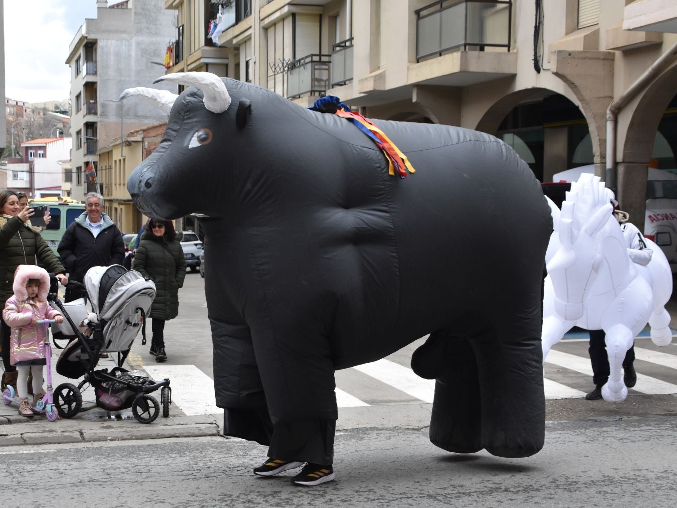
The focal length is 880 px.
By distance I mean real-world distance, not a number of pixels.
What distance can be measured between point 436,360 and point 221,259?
1634mm

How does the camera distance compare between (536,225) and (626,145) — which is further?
(626,145)

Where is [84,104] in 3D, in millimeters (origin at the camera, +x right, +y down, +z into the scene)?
(-18887, -11117, 64736)

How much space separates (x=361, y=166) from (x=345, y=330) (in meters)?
0.94

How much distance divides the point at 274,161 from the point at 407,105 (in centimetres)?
1516

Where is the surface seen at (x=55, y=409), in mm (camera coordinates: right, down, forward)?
(-2426, 1333, 7425)

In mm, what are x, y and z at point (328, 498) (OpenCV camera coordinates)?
(-58, 1430, 5121)

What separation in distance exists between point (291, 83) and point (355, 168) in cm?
2083

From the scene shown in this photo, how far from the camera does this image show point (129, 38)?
59.6 meters

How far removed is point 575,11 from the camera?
1465 cm

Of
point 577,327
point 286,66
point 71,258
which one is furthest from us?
point 286,66

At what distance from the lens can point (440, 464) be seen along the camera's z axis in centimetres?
599

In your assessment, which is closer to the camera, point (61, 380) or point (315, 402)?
point (315, 402)

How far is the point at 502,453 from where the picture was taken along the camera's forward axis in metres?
5.60

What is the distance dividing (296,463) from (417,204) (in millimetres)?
1919

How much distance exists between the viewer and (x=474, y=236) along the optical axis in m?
5.26

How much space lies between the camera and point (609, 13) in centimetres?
1352

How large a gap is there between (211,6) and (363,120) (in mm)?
30691

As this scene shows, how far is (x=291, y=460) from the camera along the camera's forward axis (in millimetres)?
5166

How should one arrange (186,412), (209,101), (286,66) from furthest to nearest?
(286,66)
(186,412)
(209,101)

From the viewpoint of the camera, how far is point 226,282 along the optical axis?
5045 millimetres

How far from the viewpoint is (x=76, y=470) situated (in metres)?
5.76
